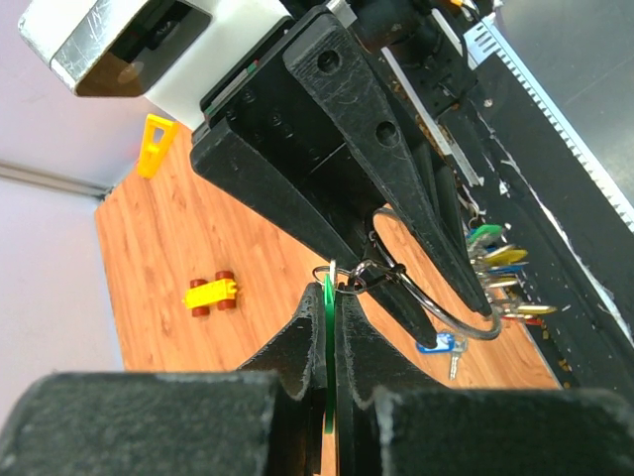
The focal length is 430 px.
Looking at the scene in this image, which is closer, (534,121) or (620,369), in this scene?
(620,369)

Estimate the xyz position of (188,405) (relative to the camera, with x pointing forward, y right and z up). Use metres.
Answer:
(0.032, -0.010, -0.013)

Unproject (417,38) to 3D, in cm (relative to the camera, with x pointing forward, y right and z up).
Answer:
(52.5, 12.5, 24.7)

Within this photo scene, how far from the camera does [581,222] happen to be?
0.427 metres

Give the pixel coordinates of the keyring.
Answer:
(463, 315)

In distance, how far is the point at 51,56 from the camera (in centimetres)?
12.4

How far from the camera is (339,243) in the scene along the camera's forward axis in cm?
17.2

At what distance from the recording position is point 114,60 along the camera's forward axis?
13.0cm

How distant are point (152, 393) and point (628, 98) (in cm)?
53.0

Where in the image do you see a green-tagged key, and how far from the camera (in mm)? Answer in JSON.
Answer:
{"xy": [330, 327], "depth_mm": 104}

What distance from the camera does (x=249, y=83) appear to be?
0.508ft

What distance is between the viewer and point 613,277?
1.324 ft

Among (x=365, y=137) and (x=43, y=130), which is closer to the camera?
(x=365, y=137)

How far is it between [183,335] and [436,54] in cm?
60.7

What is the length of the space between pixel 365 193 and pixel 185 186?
68.1cm

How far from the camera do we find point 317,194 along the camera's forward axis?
0.183 metres

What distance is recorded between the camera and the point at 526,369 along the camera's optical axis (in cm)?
43.9

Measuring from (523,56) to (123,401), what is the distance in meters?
0.567

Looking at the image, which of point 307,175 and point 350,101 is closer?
point 350,101
